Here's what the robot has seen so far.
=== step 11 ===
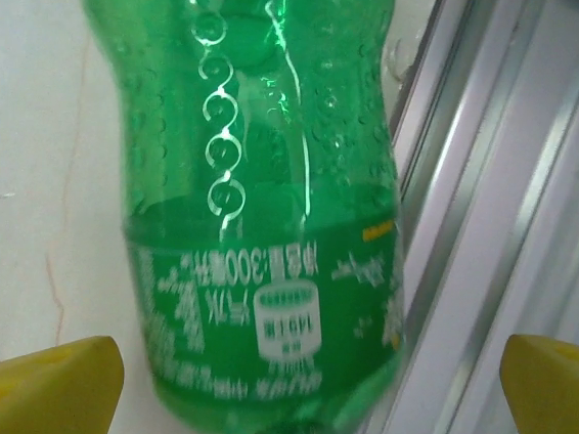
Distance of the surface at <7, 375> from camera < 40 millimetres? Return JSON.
{"value": false}
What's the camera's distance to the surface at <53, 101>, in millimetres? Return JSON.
{"value_mm": 108}
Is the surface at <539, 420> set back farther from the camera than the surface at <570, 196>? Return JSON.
{"value": false}
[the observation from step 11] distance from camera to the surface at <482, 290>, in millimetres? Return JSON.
{"value_mm": 144}
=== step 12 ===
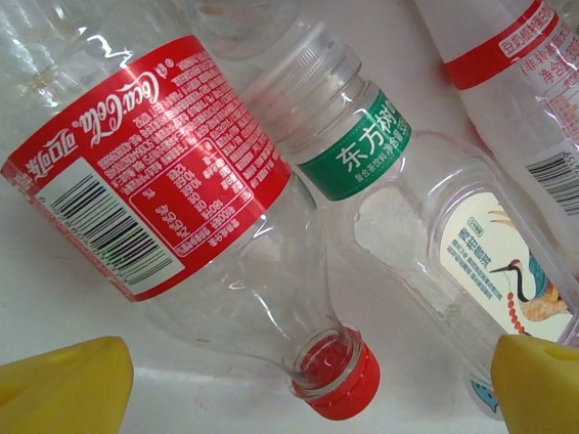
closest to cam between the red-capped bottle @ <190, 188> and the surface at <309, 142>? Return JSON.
{"value": "red-capped bottle @ <190, 188>"}
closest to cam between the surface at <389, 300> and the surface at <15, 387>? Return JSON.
{"value": "surface at <15, 387>"}
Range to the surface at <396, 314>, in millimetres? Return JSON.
{"value_mm": 197}
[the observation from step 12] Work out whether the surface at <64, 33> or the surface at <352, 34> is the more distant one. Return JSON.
{"value": "surface at <352, 34>"}
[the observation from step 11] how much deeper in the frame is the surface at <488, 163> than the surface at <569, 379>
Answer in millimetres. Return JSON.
{"value_mm": 64}
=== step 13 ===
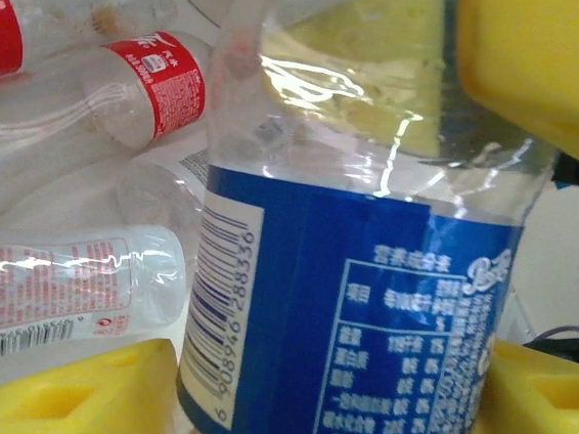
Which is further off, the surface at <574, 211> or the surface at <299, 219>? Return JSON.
{"value": "surface at <574, 211>"}
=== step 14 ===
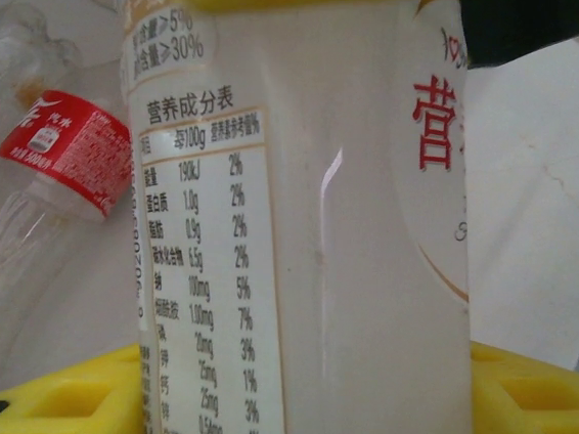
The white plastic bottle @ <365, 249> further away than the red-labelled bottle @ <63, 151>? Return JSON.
{"value": false}
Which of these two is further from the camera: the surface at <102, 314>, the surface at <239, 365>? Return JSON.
{"value": "surface at <102, 314>"}
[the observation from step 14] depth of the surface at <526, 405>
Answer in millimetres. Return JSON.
{"value_mm": 68}
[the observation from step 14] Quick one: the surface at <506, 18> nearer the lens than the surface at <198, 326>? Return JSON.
{"value": false}
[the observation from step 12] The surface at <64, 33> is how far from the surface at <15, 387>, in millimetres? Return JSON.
{"value_mm": 71}
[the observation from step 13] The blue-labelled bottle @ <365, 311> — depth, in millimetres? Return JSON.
{"value_mm": 59}
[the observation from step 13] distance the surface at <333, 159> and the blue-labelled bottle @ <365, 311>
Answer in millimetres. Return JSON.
{"value_mm": 23}
